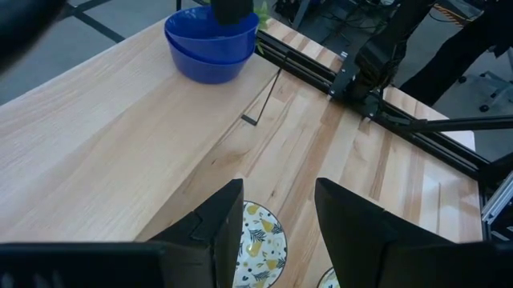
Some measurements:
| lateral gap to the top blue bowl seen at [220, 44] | left by 2.3 inches |
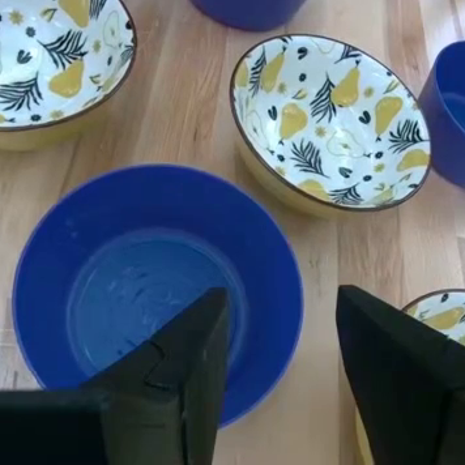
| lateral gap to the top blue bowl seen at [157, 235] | left by 2.4 inches |
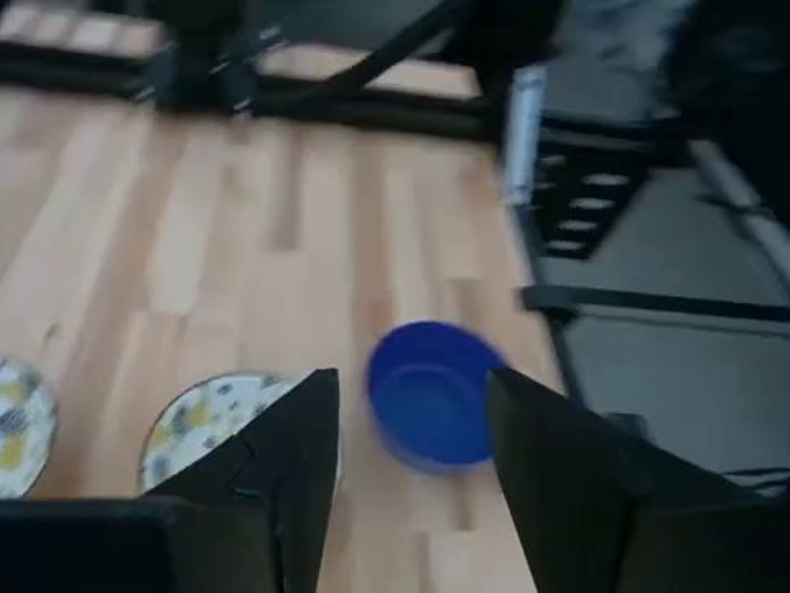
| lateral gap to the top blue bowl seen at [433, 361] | right by 1.7 inches |
